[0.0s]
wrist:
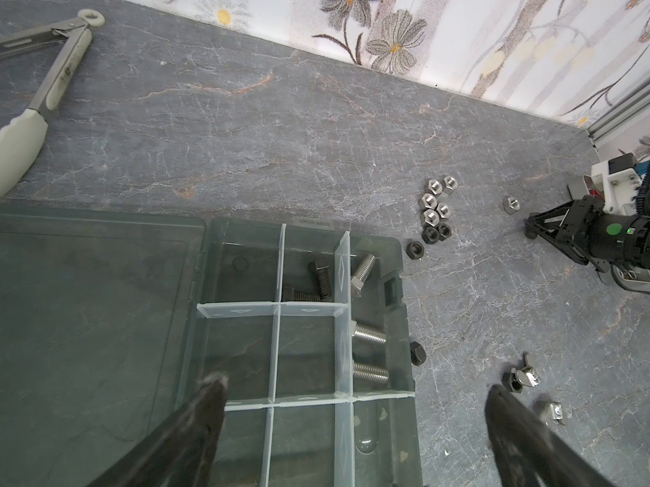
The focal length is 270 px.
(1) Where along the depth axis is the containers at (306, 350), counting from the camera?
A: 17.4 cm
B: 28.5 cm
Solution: B: 28.5 cm
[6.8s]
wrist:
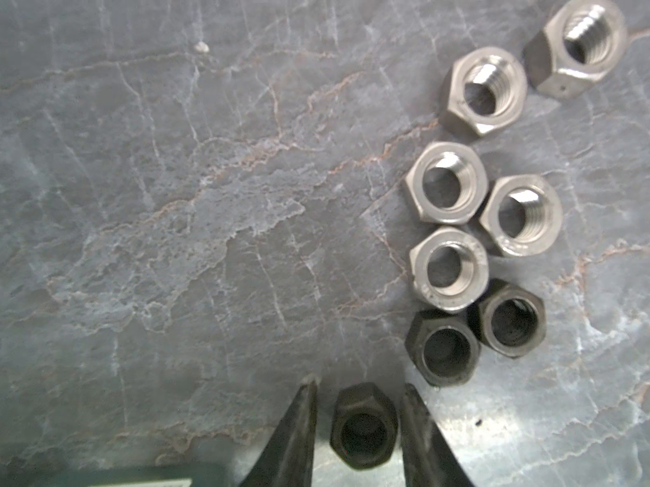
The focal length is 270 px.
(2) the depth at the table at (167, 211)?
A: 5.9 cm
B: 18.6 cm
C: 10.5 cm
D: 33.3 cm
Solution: C: 10.5 cm
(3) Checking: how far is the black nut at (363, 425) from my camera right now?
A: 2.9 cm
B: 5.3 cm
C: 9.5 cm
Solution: C: 9.5 cm
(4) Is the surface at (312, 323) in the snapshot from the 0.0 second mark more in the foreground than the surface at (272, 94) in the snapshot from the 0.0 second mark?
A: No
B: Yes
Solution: B: Yes
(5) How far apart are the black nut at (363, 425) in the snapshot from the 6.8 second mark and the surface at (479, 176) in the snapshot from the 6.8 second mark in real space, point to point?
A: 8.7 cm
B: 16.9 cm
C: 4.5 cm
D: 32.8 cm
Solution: A: 8.7 cm
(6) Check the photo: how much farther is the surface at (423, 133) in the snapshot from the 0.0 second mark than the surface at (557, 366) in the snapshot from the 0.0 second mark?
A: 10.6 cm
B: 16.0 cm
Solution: A: 10.6 cm
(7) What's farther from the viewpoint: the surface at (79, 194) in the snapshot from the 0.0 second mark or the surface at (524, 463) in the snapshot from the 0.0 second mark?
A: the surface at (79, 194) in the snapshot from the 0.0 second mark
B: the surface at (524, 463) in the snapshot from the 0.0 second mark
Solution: A: the surface at (79, 194) in the snapshot from the 0.0 second mark
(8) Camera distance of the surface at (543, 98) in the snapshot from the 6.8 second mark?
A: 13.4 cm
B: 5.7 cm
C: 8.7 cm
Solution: C: 8.7 cm
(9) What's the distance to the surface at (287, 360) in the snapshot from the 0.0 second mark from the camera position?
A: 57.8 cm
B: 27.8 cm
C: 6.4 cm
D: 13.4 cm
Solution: B: 27.8 cm
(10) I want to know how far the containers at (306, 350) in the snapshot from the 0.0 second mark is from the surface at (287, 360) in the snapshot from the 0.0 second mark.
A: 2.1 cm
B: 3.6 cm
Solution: A: 2.1 cm
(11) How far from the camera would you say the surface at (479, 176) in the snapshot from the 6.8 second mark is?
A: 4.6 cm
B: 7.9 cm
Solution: B: 7.9 cm
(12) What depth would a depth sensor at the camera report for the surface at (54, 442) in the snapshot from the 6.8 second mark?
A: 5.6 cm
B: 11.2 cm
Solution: B: 11.2 cm
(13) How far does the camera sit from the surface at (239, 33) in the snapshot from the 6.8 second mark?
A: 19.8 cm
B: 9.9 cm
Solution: B: 9.9 cm
